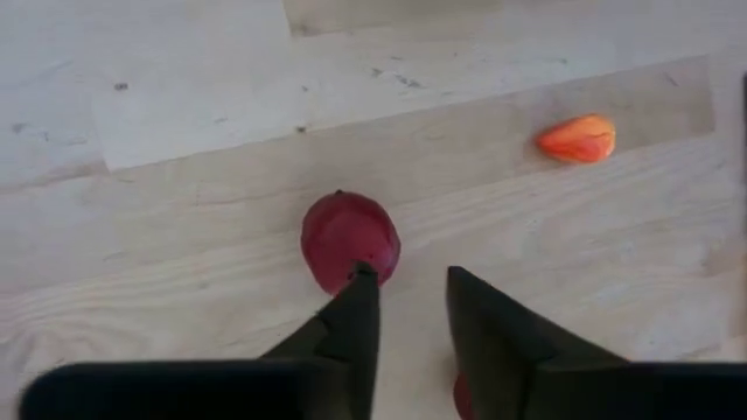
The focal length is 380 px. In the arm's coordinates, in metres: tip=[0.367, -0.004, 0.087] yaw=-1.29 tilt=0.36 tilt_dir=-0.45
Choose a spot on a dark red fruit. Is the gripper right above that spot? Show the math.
Dark red fruit: at (349, 237)
Going straight down, the gripper lands at: (371, 249)
Error right in the image ≈ -0.009 m
Error up in the image ≈ 0.005 m
Image right, in the arm's axes = (cos(yaw), sin(yaw)) = (cos(-1.29), sin(-1.29)) = (0.277, -0.961)
Image up, in the arm's axes = (-sin(yaw), cos(yaw)) = (0.961, 0.277)
Move = error right × image right + error up × image up = -0.009 × (0.277, -0.961) + 0.005 × (0.961, 0.277) = (0.002, 0.010) m
Goal = tip + move = (0.367, -0.004) + (0.002, 0.010) = (0.369, 0.006) m
Length of the move = √(0.002² + 0.010²) = 0.010 m
Lined up (within 0.02 m)? 0.010 < 0.02, so yes
